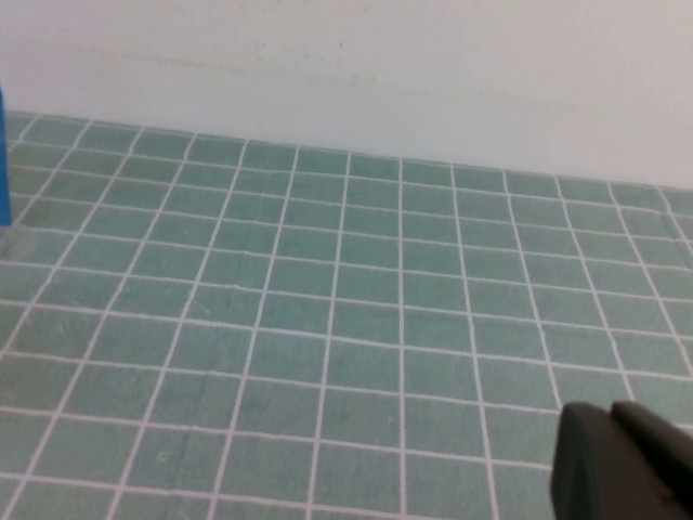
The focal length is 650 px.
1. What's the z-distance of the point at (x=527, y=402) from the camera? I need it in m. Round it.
about 0.40m
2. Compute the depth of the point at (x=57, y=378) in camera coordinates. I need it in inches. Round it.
about 14in
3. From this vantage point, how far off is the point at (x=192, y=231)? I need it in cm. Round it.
about 48cm
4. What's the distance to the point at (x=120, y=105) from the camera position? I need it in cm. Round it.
about 57cm
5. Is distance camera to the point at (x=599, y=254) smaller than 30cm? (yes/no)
no
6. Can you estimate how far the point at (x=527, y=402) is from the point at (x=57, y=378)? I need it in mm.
about 273mm
